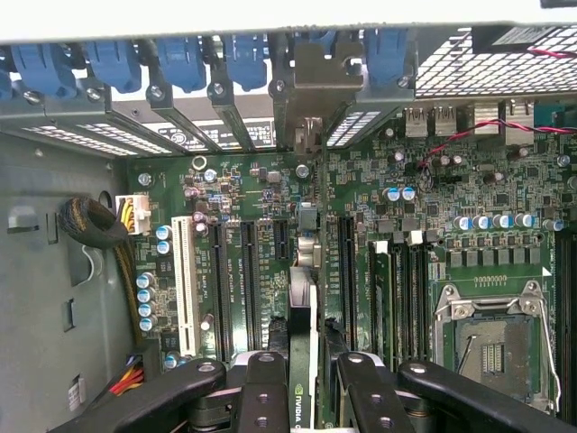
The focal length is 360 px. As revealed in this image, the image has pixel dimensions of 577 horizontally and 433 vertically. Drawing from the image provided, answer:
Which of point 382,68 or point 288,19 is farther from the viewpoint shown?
point 382,68

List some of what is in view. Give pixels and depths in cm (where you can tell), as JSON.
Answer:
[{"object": "gpu", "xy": [306, 270]}, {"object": "empty processor socket", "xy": [491, 339], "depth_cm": 23.2}, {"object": "motherboard", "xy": [433, 194], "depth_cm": 22.8}]

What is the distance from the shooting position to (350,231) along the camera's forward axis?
227 millimetres

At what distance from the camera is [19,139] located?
0.141 metres

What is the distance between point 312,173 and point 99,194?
0.416 ft

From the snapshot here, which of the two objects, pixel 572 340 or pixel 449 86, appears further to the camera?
pixel 572 340

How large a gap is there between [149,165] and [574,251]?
0.922ft

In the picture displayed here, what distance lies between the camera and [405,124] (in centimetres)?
21.7

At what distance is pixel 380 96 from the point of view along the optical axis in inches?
4.63

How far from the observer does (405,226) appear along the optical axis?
0.744 ft

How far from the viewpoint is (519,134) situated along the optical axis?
198 millimetres

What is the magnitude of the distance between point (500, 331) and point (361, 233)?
114 mm

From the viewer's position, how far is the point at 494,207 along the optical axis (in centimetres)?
22.9

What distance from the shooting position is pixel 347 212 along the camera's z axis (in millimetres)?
228

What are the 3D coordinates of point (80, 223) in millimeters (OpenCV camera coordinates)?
(-96, 1, 163)

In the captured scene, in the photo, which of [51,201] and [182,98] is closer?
[182,98]

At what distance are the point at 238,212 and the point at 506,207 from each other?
0.571 feet

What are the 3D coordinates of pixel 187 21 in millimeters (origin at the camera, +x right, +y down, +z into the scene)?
(-21, -42, 75)
